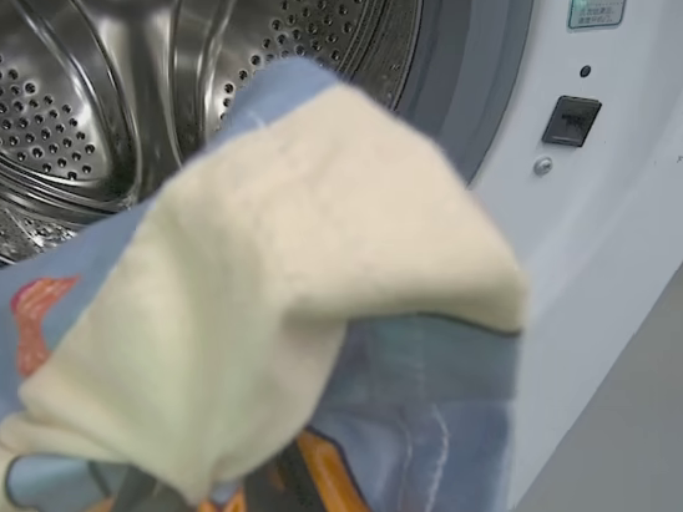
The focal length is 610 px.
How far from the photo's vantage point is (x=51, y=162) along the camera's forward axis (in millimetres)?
532

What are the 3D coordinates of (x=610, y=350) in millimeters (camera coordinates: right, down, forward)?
(150, 55, 371)

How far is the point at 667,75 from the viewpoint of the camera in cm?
28.6

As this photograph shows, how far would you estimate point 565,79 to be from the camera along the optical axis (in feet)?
0.93

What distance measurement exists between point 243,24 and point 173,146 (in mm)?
123

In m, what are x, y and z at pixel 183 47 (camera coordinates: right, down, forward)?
(-0.131, -0.173, 0.511)

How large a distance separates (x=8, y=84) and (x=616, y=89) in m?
0.45

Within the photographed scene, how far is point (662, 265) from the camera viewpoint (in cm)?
34.2

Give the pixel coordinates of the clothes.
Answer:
(261, 282)

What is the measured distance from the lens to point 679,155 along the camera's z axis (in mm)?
303

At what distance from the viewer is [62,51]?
0.49 metres

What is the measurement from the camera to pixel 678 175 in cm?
31.0

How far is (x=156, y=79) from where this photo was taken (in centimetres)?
51.9
